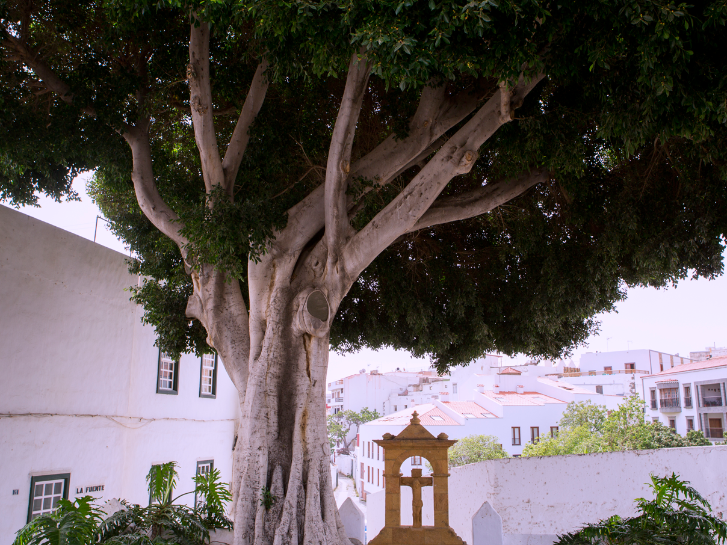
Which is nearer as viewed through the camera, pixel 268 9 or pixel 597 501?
pixel 268 9

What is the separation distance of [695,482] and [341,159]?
7.59 metres

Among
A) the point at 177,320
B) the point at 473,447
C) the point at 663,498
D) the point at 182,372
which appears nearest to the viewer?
the point at 663,498

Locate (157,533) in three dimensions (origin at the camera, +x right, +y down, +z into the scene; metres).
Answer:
(-2.37, 3.00, 7.06)

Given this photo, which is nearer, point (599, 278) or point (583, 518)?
point (599, 278)

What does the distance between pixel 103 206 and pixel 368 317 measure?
7.95 m

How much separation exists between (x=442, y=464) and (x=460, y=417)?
37.1 meters

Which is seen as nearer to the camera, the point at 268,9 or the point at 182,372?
the point at 268,9

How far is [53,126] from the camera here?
8.30 meters

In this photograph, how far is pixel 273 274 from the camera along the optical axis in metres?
7.89

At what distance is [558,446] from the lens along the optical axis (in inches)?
1394

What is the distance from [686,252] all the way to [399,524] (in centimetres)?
547

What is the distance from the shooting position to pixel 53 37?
859cm

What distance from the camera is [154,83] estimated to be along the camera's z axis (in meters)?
8.92

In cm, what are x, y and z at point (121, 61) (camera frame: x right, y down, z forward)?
(-355, -311, 888)

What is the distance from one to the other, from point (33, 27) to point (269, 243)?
4796 millimetres

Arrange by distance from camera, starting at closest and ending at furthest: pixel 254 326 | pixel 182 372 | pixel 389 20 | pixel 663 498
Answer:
pixel 389 20 → pixel 663 498 → pixel 254 326 → pixel 182 372

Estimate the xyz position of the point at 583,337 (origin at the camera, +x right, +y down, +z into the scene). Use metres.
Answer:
(4.32, 1.28, 11.96)

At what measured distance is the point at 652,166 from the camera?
335 inches

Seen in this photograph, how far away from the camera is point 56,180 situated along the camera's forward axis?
9.54m

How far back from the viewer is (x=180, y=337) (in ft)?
34.0

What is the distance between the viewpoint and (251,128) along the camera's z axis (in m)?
8.88

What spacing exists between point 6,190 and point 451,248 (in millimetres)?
7257
